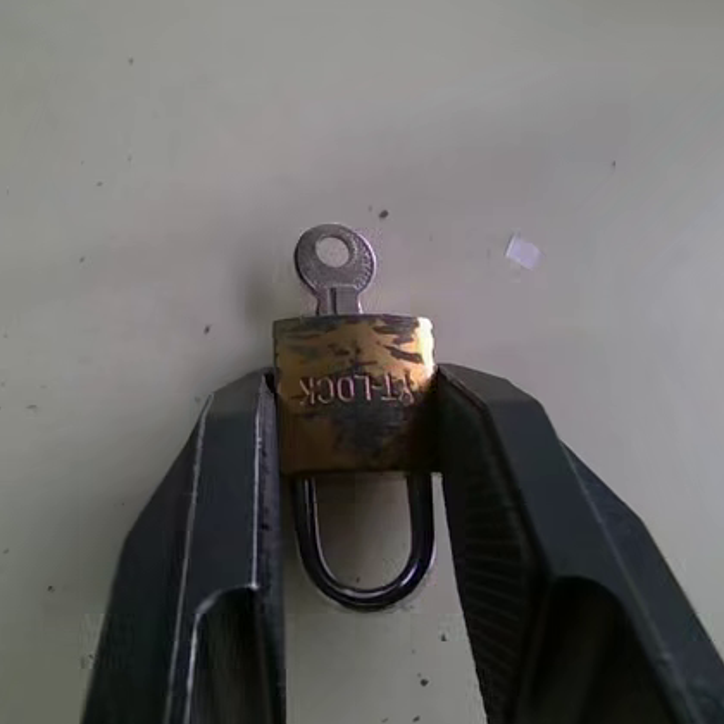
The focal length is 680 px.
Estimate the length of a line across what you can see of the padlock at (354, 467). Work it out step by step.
Actual size ≈ 5.7 cm
Edges: (354, 231), (354, 607)
Size in pixels = 607 - 231 = 376 px
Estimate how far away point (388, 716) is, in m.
0.09
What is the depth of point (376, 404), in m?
0.09
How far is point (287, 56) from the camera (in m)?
0.13
